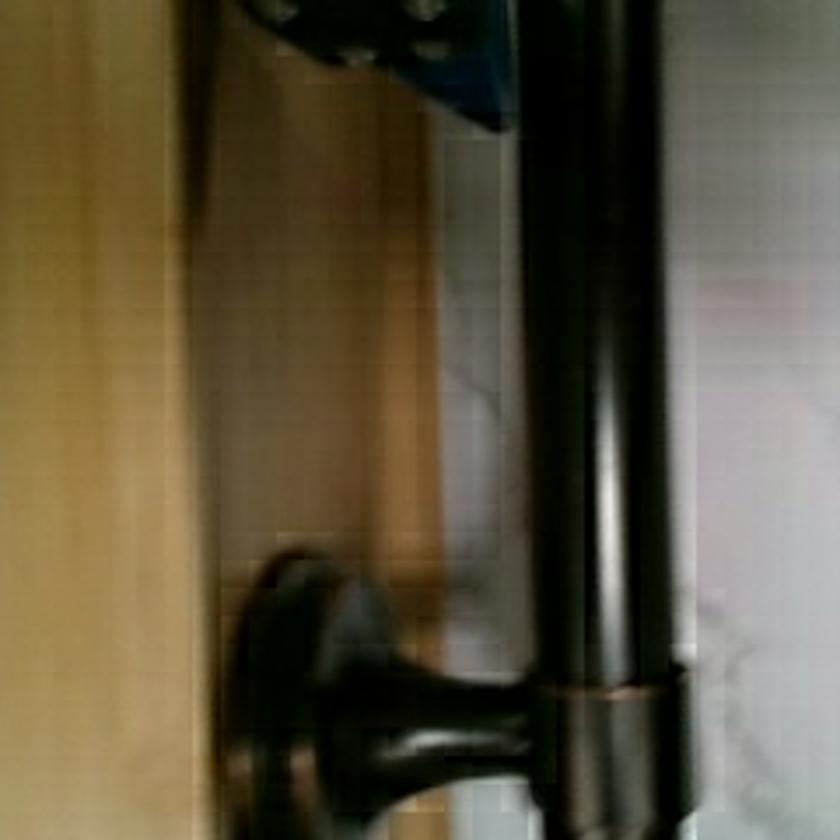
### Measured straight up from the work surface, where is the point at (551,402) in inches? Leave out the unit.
3.5

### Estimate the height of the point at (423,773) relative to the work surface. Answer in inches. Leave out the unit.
3.6

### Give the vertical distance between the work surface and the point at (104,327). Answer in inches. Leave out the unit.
5.2

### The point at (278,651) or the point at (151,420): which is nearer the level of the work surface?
point at (278,651)

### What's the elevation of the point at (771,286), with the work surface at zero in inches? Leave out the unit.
0.0

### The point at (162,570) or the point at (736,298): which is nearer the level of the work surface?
point at (736,298)

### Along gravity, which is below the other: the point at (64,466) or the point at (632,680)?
point at (632,680)

